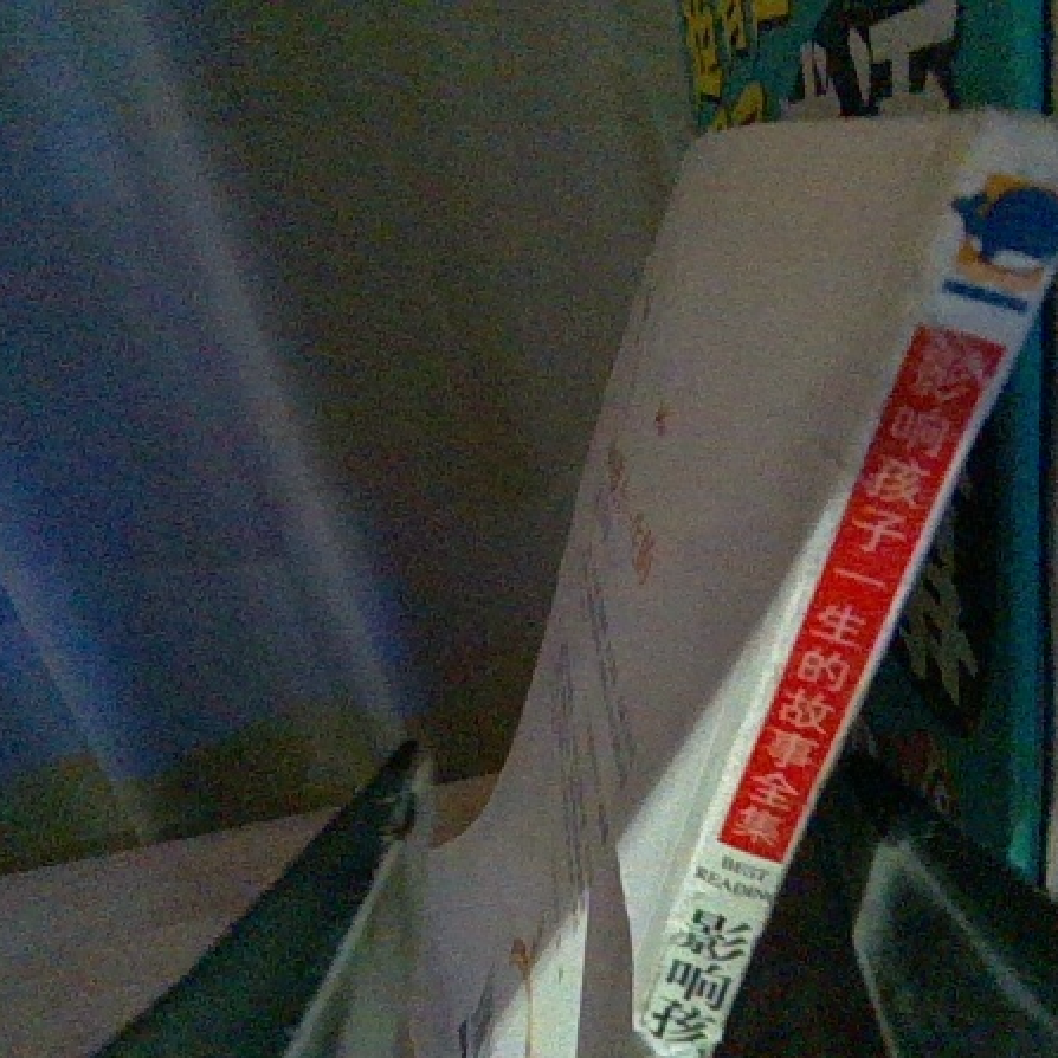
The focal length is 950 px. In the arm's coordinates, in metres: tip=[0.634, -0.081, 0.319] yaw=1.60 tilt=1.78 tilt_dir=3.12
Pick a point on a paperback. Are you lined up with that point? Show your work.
Paperback: pixel (732, 663)
Where the gripper would land if lowered vertically: (624, 779)
Error right in the picture ≈ 0.011 m
Error up in the picture ≈ -0.017 m (measured in the arm's xy plane; from this camera angle, the point appears above the landing spot)
Picture right, in the arm's axes = (cos(yaw), sin(yaw)) = (cos(1.60), sin(1.60)) = (-0.029, 1.000)
Picture up, in the arm's axes = (-sin(yaw), cos(yaw)) = (-1.000, -0.029)
Move = error right × picture right + error up × picture up = 0.011 × (-0.029, 1.000) + (-0.017) × (-1.000, -0.029) = (0.017, 0.011) m
New position = tip + move = (0.634, -0.081) + (0.017, 0.011) = (0.651, -0.070) m
Length of the move = √(0.017² + 0.011²) = 0.02025 m
Lined up (within 0.02 m)? 0.02025 ≥ 0.02, so no
